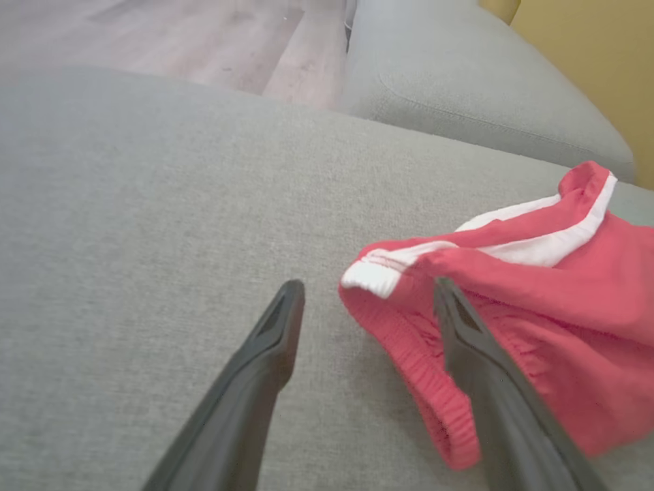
Give the depth of the ribbed waistband at (436, 402) relative to the camera. Use centimetres. Return JSON.
Answer: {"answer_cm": 12.4}
Give the depth of the spot at (492, 199) relative to the camera. Use centimetres. Return JSON.
Answer: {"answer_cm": 27.4}
Give the depth of the spot at (556, 101) relative to the camera. Use centimetres. Return JSON.
Answer: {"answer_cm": 59.6}
Give the depth of the spot at (342, 307) relative to the camera. Use centimetres. Return JSON.
Answer: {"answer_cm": 17.9}
Give the depth of the spot at (207, 272) relative to the camera. Use centimetres. Return JSON.
Answer: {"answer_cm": 18.4}
Give the depth of the spot at (379, 154) relative to the camera. Use centimetres. Return JSON.
Answer: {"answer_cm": 29.6}
Give me the range from the camera to the spot at (353, 448). Use centimetres. Return JSON.
Answer: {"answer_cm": 13.7}
how far away is the spot at (169, 382) from the camera in this shot
Use centimetres. Return JSON.
Answer: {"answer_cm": 14.6}
